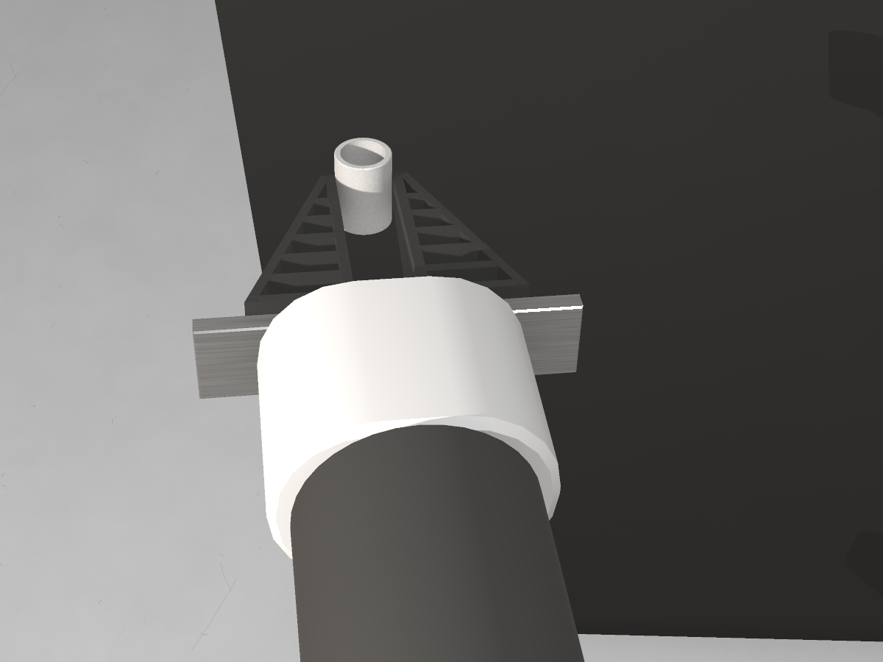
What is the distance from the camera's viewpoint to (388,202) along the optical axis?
1.532ft

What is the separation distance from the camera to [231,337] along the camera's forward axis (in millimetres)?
398

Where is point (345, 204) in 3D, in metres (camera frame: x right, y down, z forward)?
(-0.029, -0.038, 0.464)

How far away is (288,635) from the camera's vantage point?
1.247 metres

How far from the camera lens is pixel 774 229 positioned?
31.93 inches

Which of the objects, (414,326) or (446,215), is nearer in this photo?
(414,326)

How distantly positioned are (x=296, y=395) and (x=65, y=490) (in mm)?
1009

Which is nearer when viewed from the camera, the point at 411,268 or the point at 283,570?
the point at 411,268

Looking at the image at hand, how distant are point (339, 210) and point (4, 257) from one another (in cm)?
109.6

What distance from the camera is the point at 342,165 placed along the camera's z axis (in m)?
0.456

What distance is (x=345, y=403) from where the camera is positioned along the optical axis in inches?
13.99

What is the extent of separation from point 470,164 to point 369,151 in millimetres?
312

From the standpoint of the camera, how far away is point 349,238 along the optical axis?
2.720ft

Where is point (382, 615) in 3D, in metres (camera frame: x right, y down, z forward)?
(-0.012, 0.057, 0.307)

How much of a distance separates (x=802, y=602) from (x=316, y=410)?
0.901 m

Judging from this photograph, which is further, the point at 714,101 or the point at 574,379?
the point at 574,379

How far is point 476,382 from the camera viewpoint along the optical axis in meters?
0.362
